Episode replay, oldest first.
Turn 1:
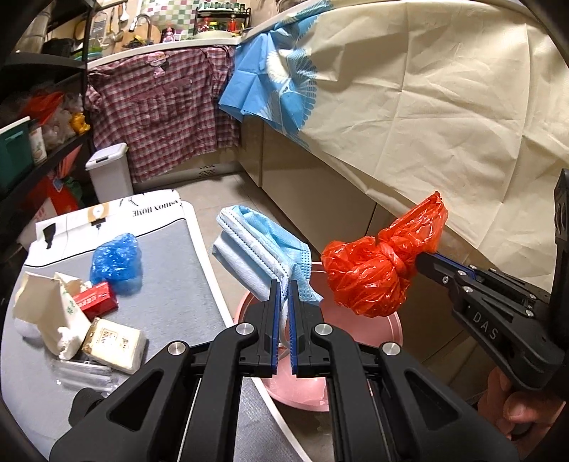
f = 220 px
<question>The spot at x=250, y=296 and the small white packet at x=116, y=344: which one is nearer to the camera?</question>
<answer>The small white packet at x=116, y=344.</answer>
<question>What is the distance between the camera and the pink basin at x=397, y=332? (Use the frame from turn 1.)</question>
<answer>Around 27.4 cm.</answer>
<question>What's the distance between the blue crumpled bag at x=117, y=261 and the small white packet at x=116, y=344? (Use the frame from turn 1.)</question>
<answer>Around 12.9 cm.</answer>
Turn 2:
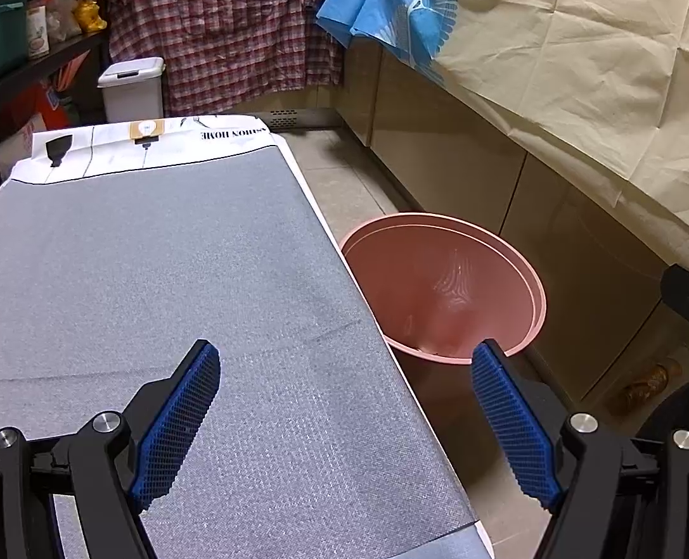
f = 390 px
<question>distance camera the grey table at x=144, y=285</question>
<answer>Around 32.3 cm.</answer>
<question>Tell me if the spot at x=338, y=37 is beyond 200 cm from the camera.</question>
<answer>No.</answer>
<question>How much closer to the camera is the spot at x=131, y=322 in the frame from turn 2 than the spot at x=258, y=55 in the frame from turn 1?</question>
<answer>31.3 cm.</answer>
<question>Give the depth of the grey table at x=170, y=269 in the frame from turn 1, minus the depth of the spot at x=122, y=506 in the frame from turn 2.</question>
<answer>23.4 cm.</answer>
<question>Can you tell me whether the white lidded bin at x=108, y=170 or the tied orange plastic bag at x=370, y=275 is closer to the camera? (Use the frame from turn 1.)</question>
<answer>The tied orange plastic bag.</answer>
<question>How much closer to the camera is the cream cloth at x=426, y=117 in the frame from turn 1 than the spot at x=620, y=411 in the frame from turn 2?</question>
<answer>18.5 cm.</answer>
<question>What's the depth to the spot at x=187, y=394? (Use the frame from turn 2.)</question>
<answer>Around 9.1 cm.</answer>
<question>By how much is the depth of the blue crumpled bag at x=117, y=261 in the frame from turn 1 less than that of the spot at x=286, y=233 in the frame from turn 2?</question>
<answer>13.8 cm.</answer>
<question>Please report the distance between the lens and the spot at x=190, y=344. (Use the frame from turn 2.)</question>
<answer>Around 28.3 cm.</answer>
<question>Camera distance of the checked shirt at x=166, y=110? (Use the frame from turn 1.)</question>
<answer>Around 84.7 cm.</answer>
